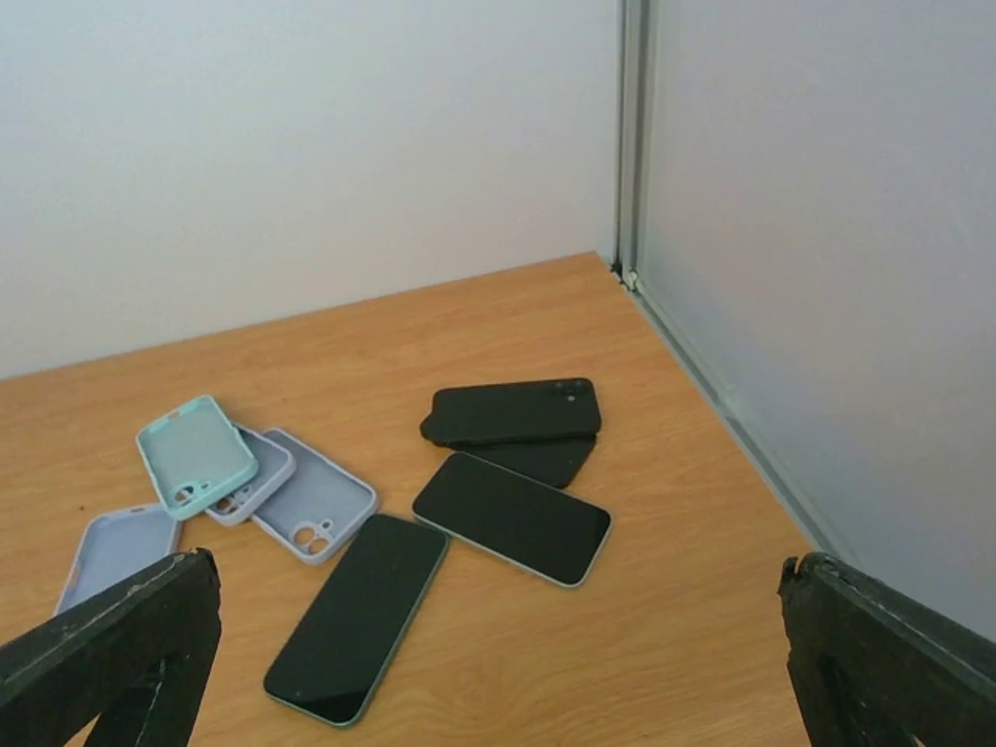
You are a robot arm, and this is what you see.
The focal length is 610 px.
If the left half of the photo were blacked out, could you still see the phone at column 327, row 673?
no

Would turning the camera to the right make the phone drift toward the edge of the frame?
yes

